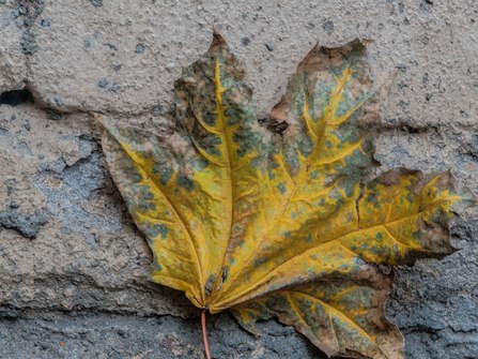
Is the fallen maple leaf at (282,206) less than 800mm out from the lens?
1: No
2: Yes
2

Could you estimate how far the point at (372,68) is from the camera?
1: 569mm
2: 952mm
1

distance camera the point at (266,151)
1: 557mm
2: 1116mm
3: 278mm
1

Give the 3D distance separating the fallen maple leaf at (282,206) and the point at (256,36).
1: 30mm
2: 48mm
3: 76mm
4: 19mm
3

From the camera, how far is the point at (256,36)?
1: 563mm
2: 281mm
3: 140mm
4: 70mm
1

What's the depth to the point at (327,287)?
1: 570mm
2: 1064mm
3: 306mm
1

